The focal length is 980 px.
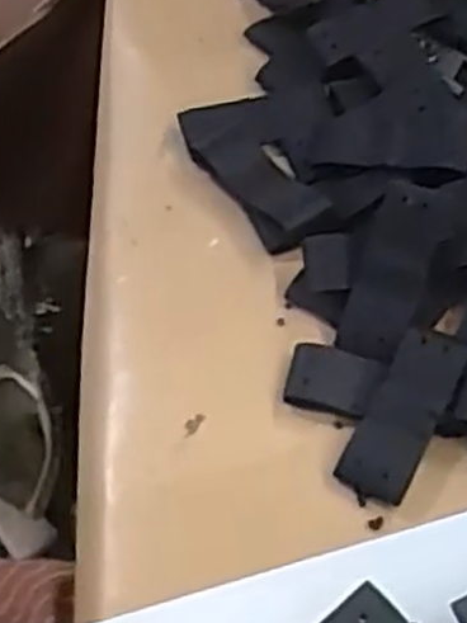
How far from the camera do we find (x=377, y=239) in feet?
1.22

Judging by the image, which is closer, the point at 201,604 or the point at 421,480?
the point at 201,604

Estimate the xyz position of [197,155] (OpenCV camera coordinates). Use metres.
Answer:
(-0.015, -0.067, 0.415)

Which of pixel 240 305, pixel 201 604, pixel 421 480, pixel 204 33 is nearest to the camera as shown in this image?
pixel 201 604

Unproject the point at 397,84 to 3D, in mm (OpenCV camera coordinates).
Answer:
(74, -102, 432)

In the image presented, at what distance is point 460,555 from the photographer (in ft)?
0.93

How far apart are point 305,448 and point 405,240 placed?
88 mm

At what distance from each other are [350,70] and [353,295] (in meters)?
0.13

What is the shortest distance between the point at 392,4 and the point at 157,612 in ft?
1.06

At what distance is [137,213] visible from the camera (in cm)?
41.5

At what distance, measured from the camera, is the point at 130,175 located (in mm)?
429

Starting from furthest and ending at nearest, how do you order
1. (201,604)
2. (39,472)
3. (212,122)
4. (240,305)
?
(39,472) > (212,122) > (240,305) > (201,604)

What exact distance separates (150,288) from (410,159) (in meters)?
0.12

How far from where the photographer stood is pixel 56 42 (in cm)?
62.8

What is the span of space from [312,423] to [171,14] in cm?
25.3

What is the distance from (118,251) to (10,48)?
297 millimetres

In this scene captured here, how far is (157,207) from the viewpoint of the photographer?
0.42 meters

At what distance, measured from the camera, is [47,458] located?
3.111ft

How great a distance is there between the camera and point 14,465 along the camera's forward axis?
94.8 centimetres

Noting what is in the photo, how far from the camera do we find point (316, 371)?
0.36m

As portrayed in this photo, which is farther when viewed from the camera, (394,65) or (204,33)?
(204,33)

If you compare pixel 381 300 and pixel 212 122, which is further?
pixel 212 122

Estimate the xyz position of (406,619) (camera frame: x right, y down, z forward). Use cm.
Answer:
(4.8, 8.5, 27.3)
